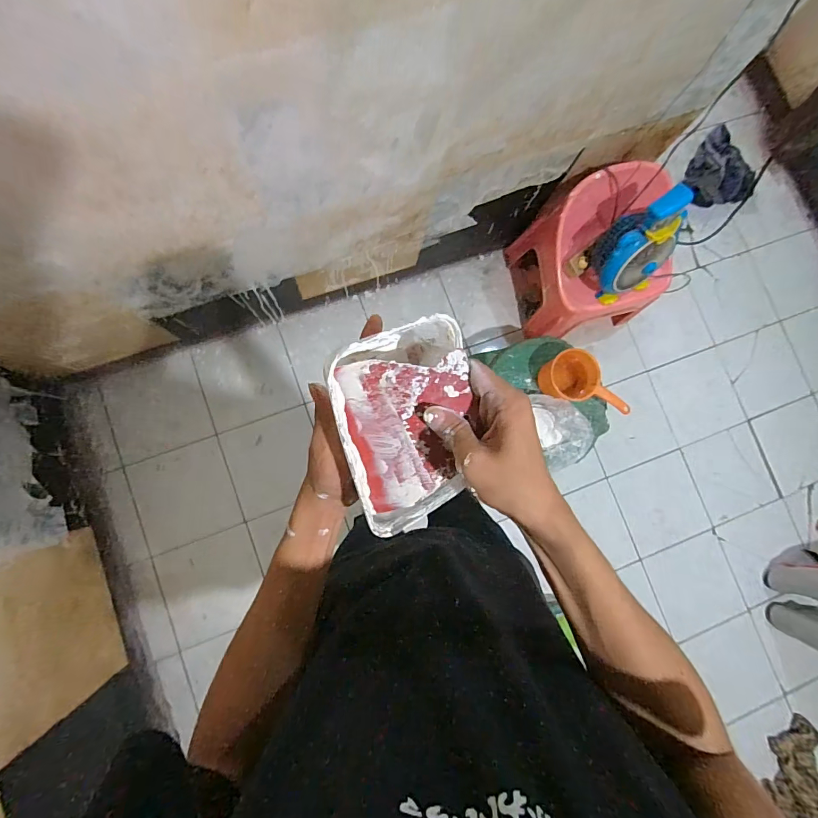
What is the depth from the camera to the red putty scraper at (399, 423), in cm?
33.5
